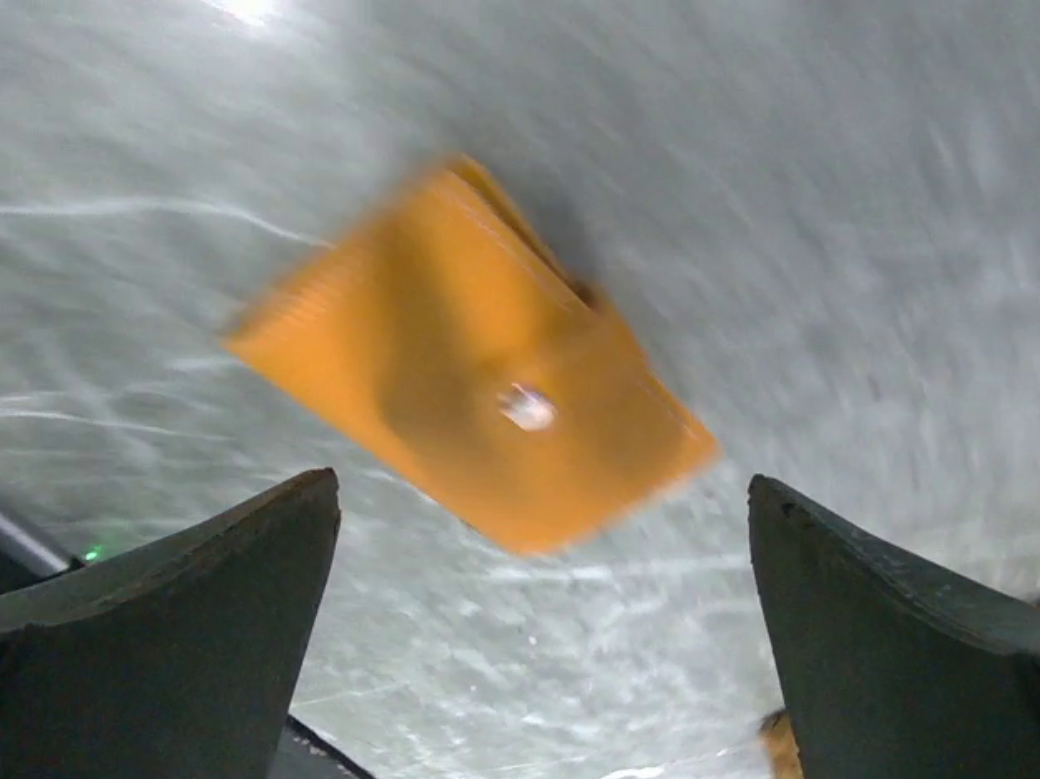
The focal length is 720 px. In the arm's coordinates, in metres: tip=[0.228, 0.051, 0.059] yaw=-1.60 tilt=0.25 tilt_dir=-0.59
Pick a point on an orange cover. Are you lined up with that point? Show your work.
Orange cover: at (432, 336)
Spot straight below the gripper: (531, 417)
Offset right in the image ≈ -0.021 m
Offset up in the image ≈ 0.021 m
Image right, in the arm's axes = (cos(yaw), sin(yaw)) = (cos(-1.60), sin(-1.60)) = (-0.029, -1.000)
Image up, in the arm's axes = (-sin(yaw), cos(yaw)) = (1.000, -0.029)
Move = offset right · image right + offset up · image up = -0.021 · (-0.029, -1.000) + 0.021 · (1.000, -0.029) = (0.022, 0.020) m
Goal = tip + move = (0.228, 0.051) + (0.022, 0.020) = (0.250, 0.071) m
Distance to move = √(0.022² + 0.020²) = 0.030 m
Lined up (within 0.02 m)? 0.030 ≥ 0.02, so no
